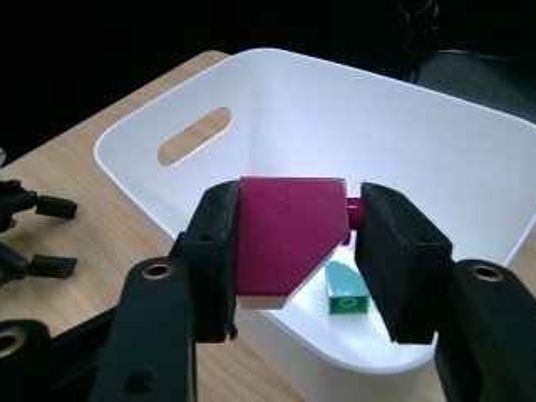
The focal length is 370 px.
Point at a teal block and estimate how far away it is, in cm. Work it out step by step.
Position in the image: (345, 292)
Edges: (347, 265), (347, 314)
Size in the image = 314 - 265 = 49 px
True size ≈ 3.8 cm
Depth = focal length * true size / size in the image = 370 * 3.8 / 49 = 28.7 cm
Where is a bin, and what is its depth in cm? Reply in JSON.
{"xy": [419, 151], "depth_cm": 26.8}
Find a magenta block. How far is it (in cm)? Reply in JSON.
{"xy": [285, 240], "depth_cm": 9.6}
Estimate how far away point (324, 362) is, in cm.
13.8
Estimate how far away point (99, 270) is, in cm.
37.1
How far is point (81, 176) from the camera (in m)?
0.48
